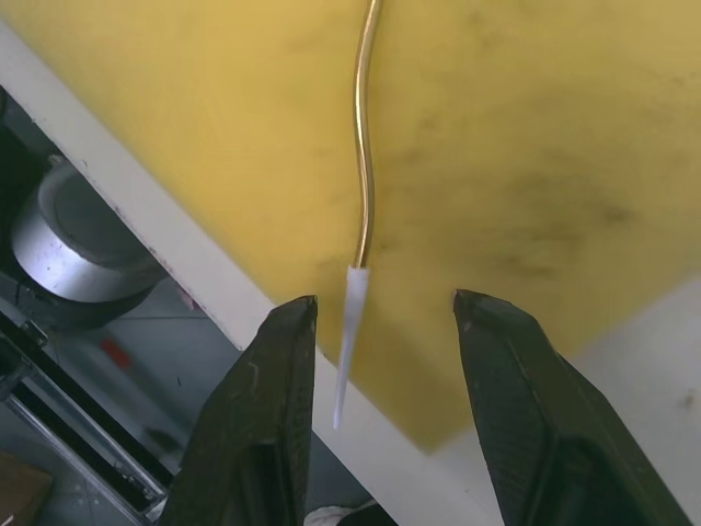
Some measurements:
Prompt: Is point x=466, y=77 more distant from the camera than 19 centimetres? (Y/N)
Response: N

Prompt: Is point x=172, y=49 more distant from the camera than 6 centimetres? (Y/N)
Response: Y

Prompt: Is point x=592, y=418 more distant from the camera than 2.4 centimetres? (Y/N)
Response: Y

Prompt: Is point x=65, y=284 more distant from the camera than 40 centimetres? (Y/N)
Response: N

Prompt: Is point x=331, y=105 more distant from the camera than 20 centimetres? (Y/N)
Response: N

